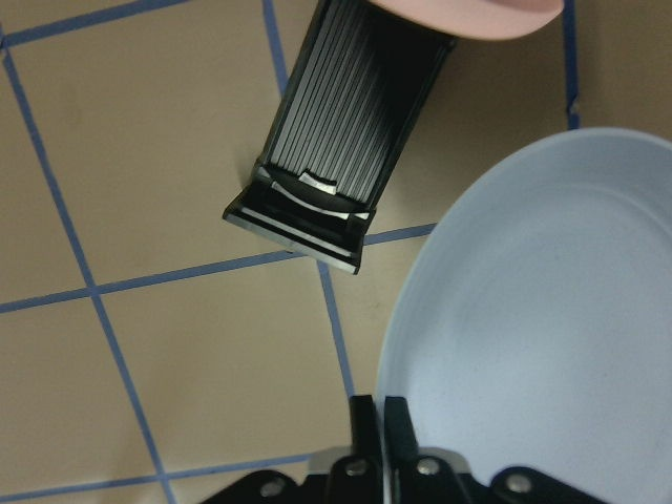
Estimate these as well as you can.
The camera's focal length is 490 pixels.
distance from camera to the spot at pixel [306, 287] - 0.486 metres.
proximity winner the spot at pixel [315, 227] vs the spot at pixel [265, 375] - The spot at pixel [315, 227].
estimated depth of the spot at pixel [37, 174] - 0.462 metres.
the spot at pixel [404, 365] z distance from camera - 0.207 metres.
